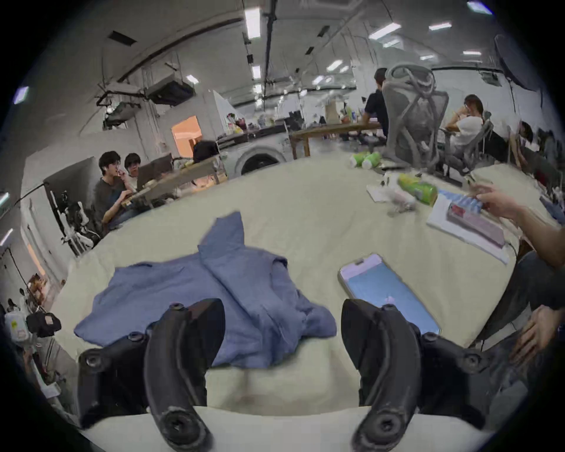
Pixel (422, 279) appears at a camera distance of 16.9 centimeters.
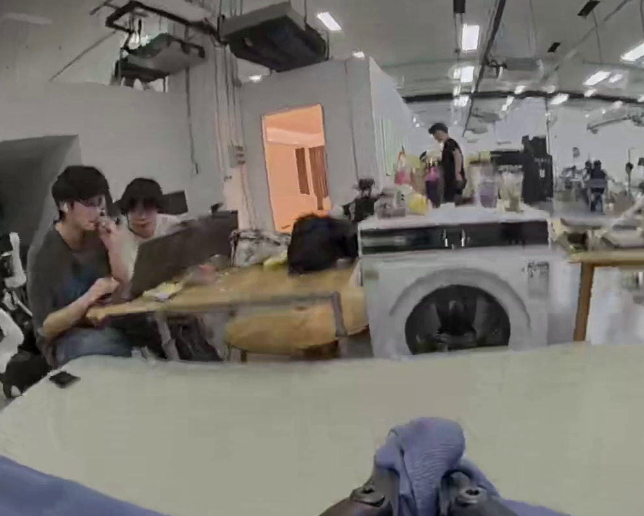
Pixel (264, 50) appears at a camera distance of 502.4 centimeters.
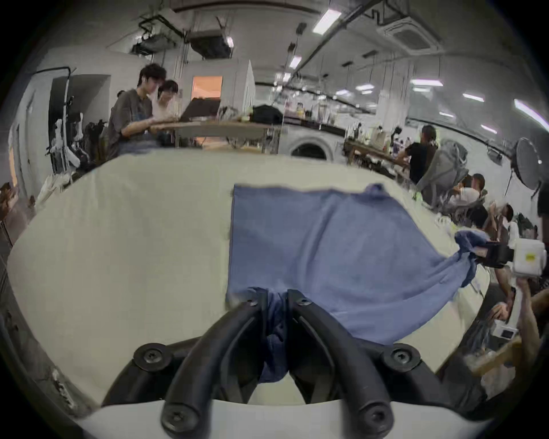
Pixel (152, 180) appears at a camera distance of 41.0 centimeters.
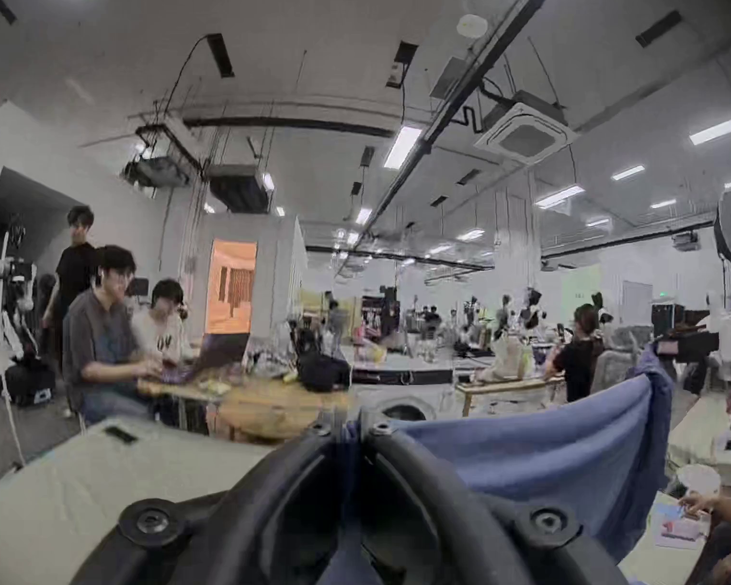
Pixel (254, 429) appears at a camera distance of 129.6 centimeters.
